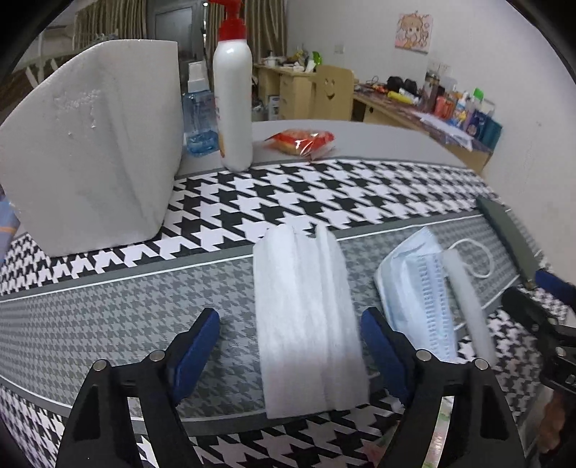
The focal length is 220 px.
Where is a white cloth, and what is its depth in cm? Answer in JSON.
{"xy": [313, 368], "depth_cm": 10.0}
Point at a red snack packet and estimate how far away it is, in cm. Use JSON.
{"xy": [310, 145], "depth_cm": 24.1}
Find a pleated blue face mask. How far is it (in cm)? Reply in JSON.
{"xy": [409, 278], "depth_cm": 11.4}
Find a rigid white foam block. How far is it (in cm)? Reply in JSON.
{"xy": [103, 190], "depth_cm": 10.9}
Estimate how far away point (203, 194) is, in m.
0.201
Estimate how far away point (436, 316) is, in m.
0.098
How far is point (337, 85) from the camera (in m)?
0.784
